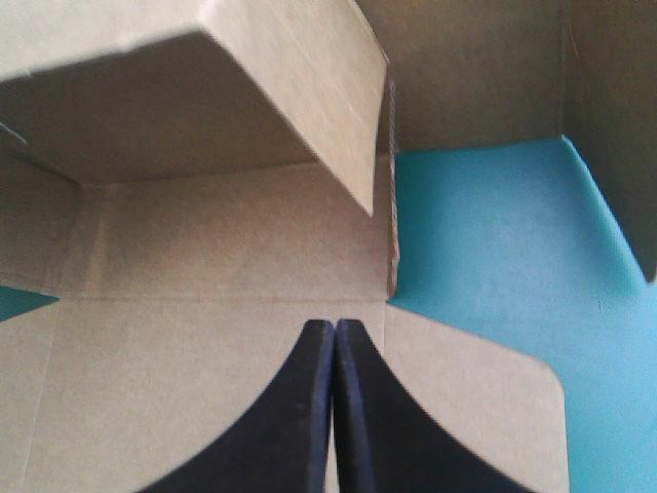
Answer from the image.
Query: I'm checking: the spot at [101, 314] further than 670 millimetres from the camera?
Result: no
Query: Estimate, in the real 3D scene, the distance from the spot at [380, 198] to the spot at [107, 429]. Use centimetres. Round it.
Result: Around 25 centimetres.
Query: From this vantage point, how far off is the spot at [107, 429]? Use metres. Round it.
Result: Close to 0.35 metres.
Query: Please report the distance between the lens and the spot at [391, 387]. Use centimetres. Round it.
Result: Roughly 9 centimetres from the viewpoint.
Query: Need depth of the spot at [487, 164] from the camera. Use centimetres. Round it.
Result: I'd estimate 32 centimetres.
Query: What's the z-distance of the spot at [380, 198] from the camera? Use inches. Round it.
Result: 13 inches.
